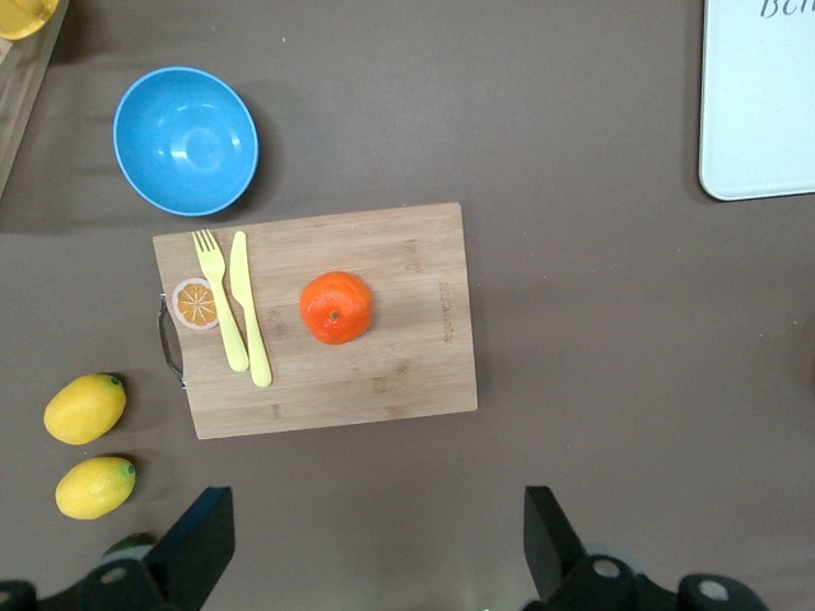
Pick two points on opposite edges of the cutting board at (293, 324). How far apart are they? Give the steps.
True span ≈ 32.4 cm
Opposite edges: (178, 336), (469, 306)
Span in pixels = sqrt((469 - 178)^2 + (336 - 306)^2) = 293 px
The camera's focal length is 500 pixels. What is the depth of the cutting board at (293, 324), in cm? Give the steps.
Distance from the camera = focal length * true span / span in pixels = 500 * 32.4 / 293 = 55.3 cm
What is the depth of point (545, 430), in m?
0.59
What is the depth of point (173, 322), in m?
0.55
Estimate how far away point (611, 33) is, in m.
0.50
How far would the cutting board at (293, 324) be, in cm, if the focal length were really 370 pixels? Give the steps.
Distance from the camera = focal length * true span / span in pixels = 370 * 32.4 / 293 = 40.9 cm
